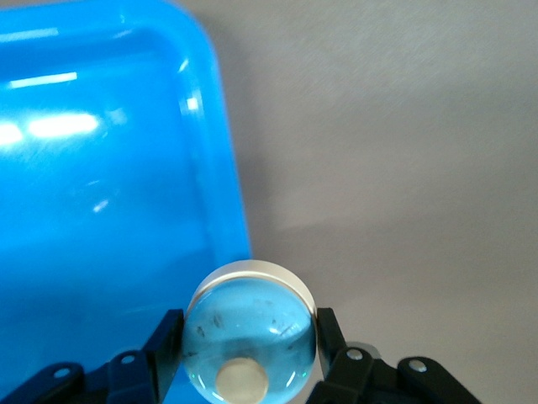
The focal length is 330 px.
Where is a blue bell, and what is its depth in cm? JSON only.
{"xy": [250, 340], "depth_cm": 12.3}
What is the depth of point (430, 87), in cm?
19.8
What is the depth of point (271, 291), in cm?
13.1
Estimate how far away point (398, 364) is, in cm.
10.6
